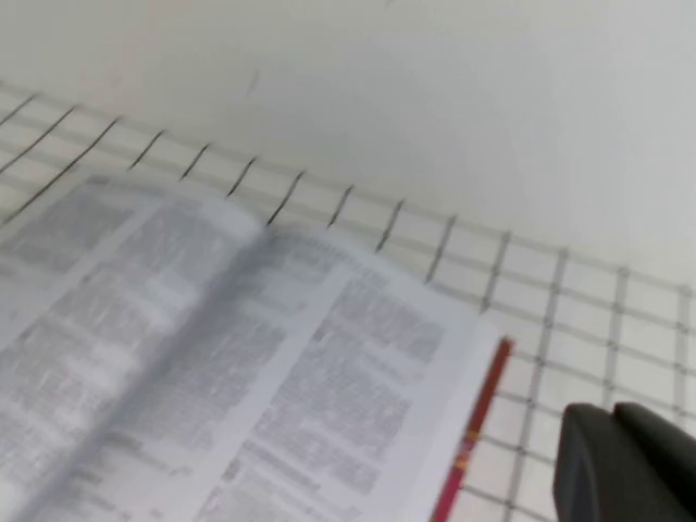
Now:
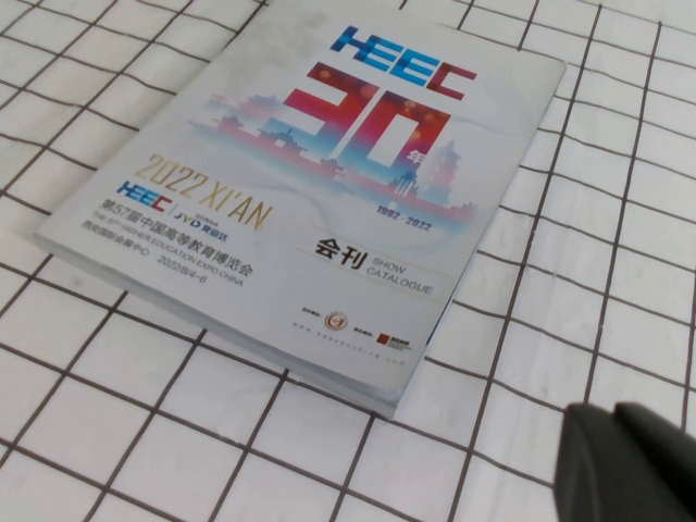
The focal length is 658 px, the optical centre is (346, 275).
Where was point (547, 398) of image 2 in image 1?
out of view
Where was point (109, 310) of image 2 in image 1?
out of view
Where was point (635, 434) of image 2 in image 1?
on the gripper
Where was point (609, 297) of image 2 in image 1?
out of view
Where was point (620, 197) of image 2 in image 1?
hidden
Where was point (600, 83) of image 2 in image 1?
[564, 340]
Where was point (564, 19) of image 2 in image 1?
[531, 265]
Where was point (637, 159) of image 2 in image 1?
hidden
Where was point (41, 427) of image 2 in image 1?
out of view
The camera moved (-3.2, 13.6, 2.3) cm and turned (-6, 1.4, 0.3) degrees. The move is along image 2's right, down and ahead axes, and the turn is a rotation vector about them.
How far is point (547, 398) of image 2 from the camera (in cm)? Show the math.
Match in image 1: out of view, so can't triangulate
Estimated depth ≈ 34.5 cm
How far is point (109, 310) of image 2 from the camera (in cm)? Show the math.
Match in image 1: out of view, so can't triangulate
Estimated depth ≈ 35.2 cm
